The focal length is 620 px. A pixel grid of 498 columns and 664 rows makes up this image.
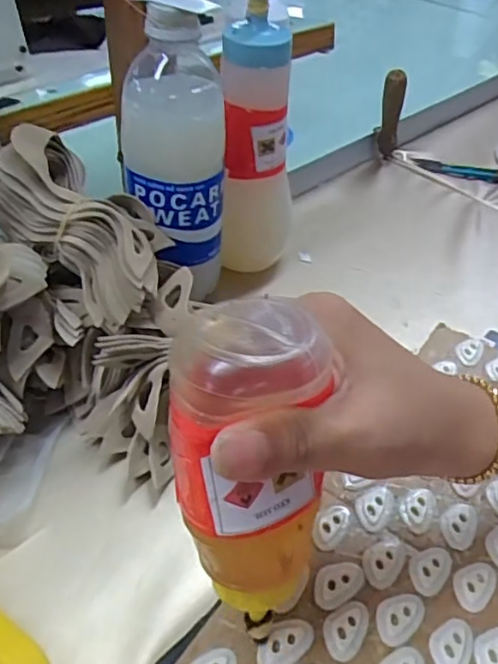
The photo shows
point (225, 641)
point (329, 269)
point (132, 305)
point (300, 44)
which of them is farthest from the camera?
point (300, 44)

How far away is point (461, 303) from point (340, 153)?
8.86 inches

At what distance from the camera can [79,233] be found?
14.26 inches

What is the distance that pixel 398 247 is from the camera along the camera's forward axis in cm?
53.8

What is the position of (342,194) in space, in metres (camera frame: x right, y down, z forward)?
(0.091, -0.134, 0.598)

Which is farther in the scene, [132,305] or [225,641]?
[132,305]

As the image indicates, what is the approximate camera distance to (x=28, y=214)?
1.183 feet

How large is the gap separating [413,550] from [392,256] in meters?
0.284

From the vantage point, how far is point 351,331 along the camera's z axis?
228 mm

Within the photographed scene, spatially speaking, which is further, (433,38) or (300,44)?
(433,38)

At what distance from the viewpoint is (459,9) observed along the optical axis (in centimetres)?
103.1

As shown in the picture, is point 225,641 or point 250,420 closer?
point 250,420

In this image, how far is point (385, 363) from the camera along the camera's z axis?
0.223m

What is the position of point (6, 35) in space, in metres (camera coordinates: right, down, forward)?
(-0.233, -0.285, 0.597)

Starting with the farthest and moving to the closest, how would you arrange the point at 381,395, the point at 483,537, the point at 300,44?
the point at 300,44 > the point at 483,537 > the point at 381,395

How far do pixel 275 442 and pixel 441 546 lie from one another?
0.158 meters

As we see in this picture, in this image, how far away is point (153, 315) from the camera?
379 mm

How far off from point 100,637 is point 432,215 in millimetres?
454

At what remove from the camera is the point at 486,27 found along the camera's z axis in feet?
3.273

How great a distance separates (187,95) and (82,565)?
0.266m

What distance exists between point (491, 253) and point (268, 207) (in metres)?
0.199

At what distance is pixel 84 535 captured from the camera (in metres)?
0.327

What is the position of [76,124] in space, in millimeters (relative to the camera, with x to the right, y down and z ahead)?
(-167, -201, 603)
